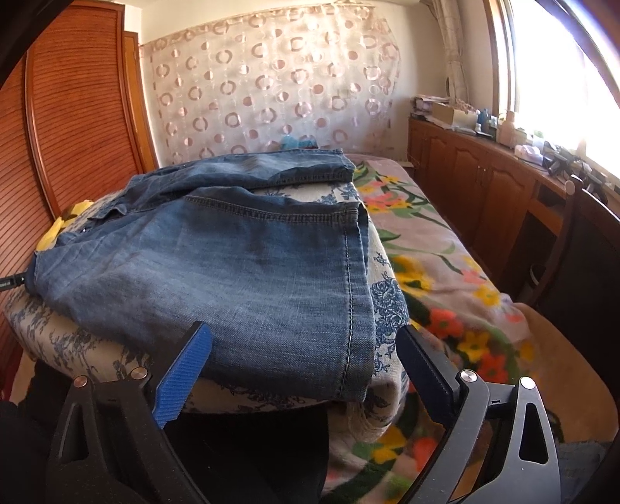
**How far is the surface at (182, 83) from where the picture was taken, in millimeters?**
about 1542 mm

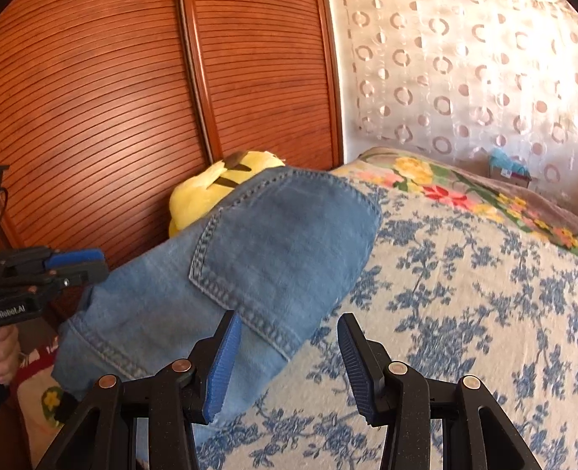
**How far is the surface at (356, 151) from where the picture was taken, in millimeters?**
about 2231 mm

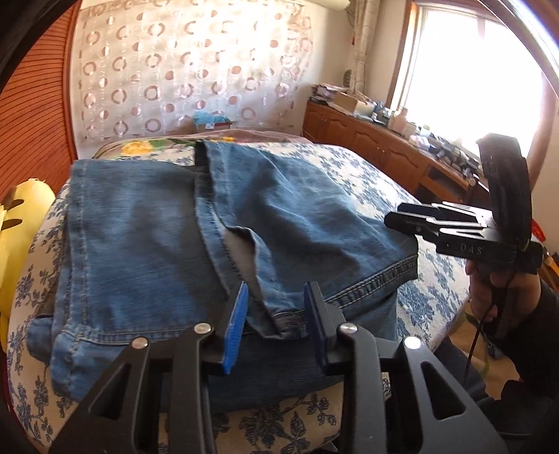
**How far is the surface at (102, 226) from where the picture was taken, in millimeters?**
about 136 mm

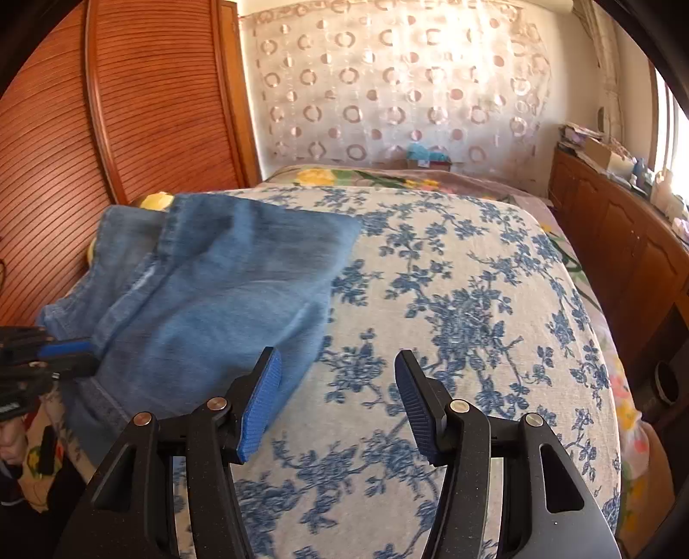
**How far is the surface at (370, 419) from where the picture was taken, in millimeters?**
about 138 mm

